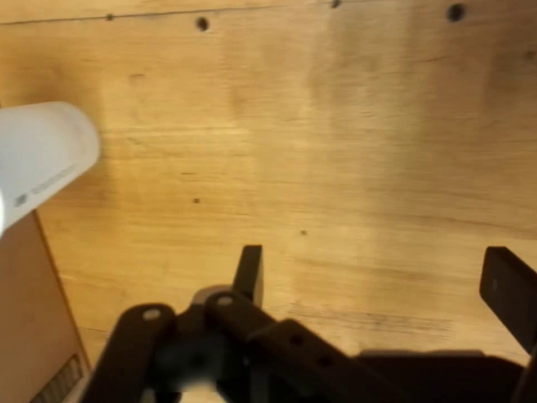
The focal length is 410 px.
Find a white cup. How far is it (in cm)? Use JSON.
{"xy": [15, 151], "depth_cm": 25.2}
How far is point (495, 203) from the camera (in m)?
0.277
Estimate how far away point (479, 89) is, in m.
0.249
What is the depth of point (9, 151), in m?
0.248
